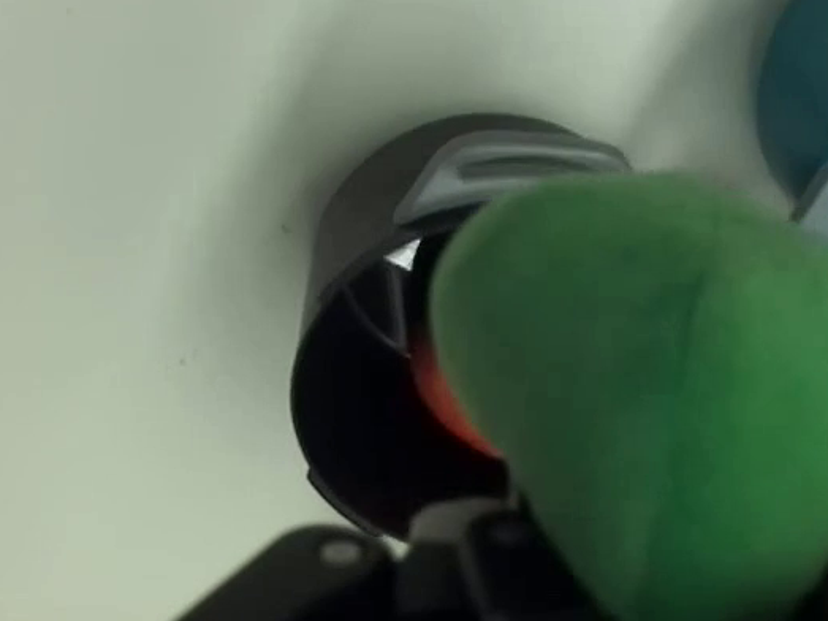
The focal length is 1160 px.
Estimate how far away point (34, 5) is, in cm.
34.8
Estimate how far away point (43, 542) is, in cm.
43.3
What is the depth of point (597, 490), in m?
0.121
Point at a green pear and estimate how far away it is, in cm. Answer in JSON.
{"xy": [686, 382], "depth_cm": 12.0}
